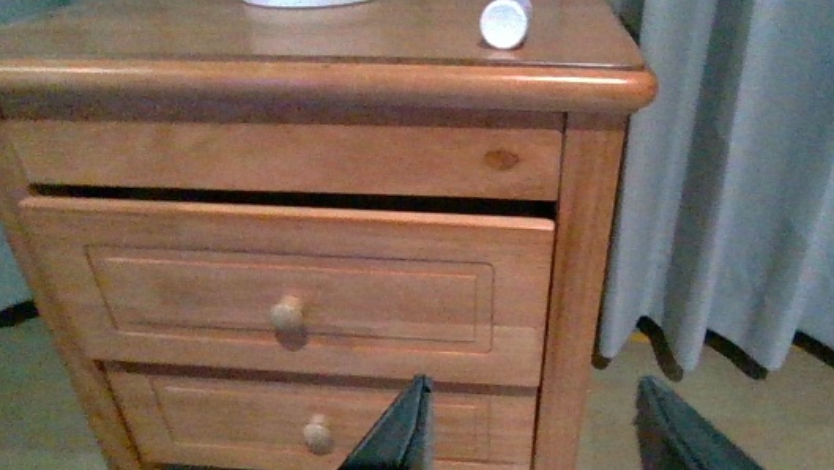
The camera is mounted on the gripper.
Operator: What's the physical length of the drawer at pixel (379, 294)?
Robot: 400 mm.
Operator: What's the depth to the drawer at pixel (379, 294)?
Robot: 468 mm.
